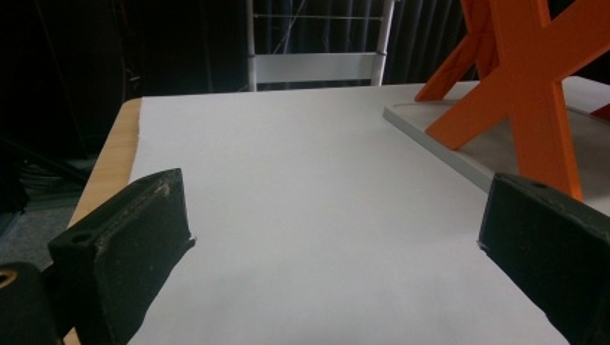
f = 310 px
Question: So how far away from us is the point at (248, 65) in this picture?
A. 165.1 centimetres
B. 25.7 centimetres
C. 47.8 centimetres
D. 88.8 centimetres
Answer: A

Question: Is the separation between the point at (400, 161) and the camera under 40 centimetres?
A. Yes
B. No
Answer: A

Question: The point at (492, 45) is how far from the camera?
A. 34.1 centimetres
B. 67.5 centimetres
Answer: A

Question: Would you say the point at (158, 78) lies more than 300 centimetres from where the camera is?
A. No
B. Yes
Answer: A

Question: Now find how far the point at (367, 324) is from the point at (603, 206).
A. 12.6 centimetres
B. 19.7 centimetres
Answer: B

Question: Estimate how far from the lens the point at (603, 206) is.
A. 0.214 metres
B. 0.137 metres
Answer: A

